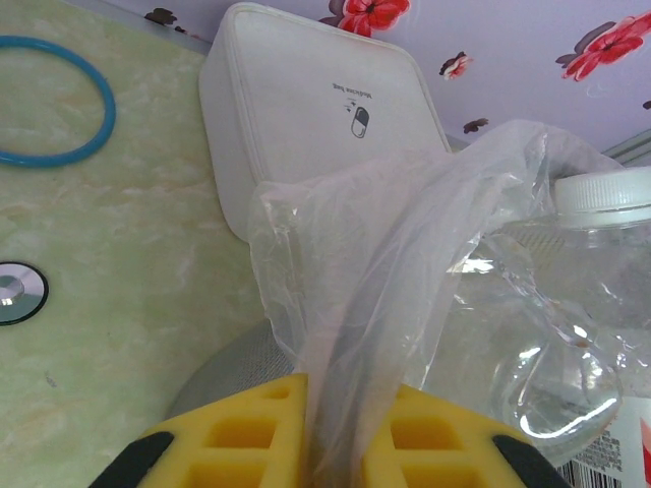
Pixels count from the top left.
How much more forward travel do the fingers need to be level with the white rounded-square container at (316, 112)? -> about 31.8 cm
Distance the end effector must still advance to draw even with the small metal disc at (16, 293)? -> about 14.9 cm
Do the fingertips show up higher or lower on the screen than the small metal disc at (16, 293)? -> lower
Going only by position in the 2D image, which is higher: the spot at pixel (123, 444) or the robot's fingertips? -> the robot's fingertips
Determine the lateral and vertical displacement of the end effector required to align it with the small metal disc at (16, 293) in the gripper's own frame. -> left by 21.8 cm and down by 9.1 cm
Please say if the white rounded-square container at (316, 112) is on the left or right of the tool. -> left
